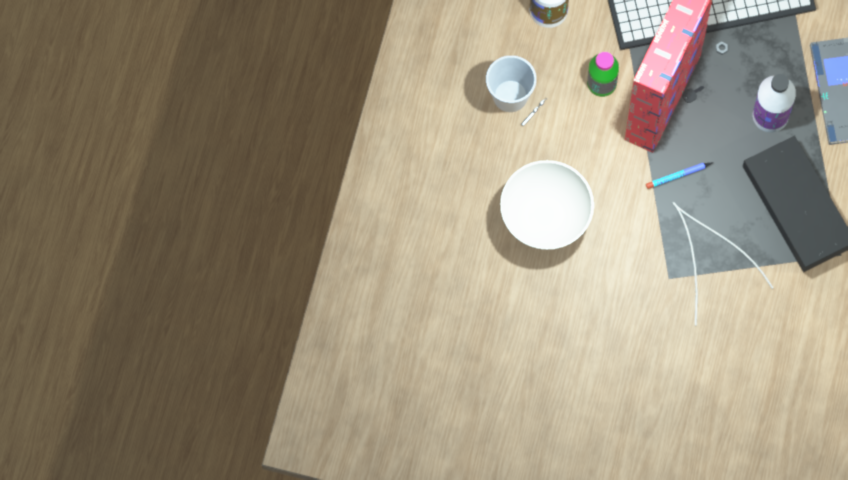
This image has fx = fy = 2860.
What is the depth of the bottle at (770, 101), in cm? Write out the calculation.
Physical size ≈ 6.2 cm
Endpoints: (756, 98), (791, 107)
Size in the image = √((791 − 756)² + (107 − 98)²) = 36 px
Distance = focal length × physical size ÷ size in the image = 2860 × 6.2 ÷ 36 = 492.6 cm
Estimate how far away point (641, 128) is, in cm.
493.7
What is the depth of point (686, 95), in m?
5.052
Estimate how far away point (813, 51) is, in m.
5.061
